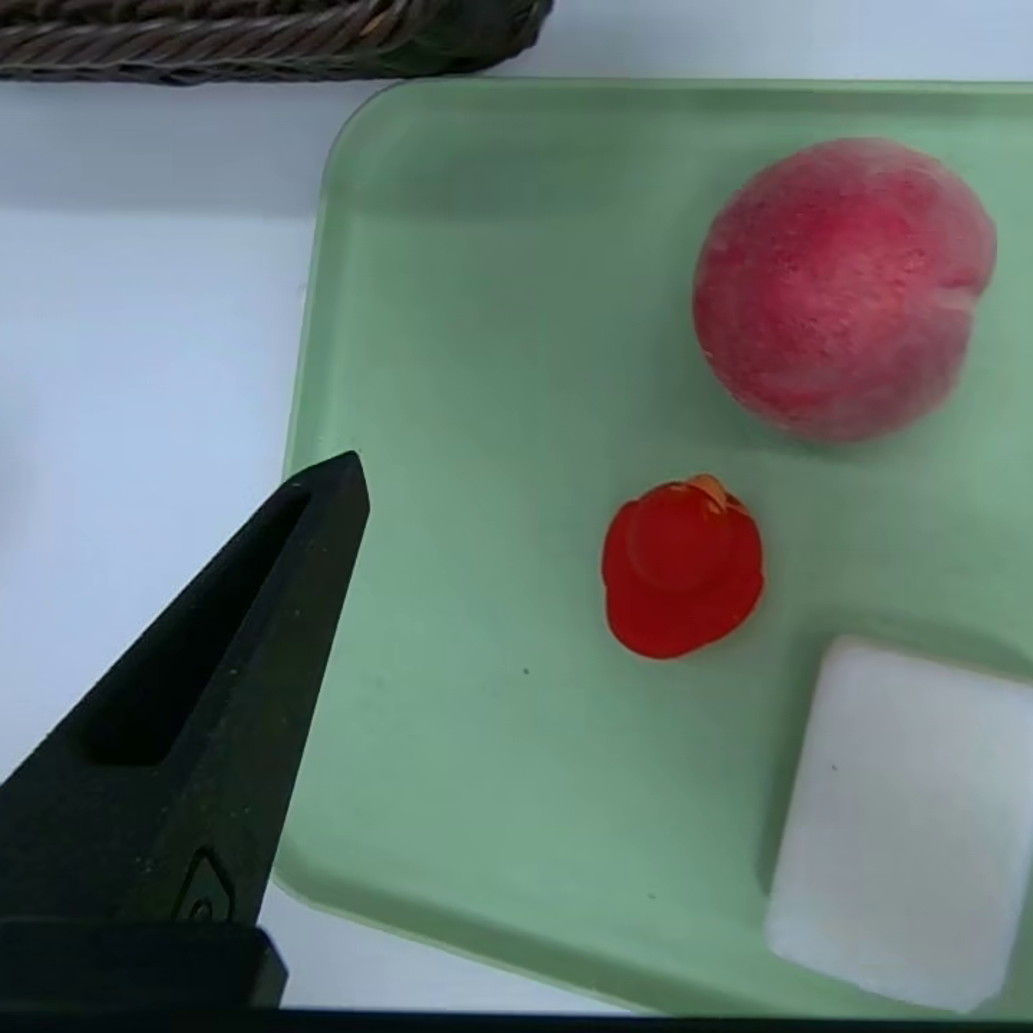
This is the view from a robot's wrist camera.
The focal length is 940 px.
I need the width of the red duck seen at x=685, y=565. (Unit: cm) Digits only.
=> 4.7
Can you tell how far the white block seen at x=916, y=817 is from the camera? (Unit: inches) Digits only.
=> 9.1
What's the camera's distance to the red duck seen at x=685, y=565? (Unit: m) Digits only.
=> 0.241
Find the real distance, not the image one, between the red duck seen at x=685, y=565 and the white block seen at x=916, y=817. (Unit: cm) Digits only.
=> 8.5
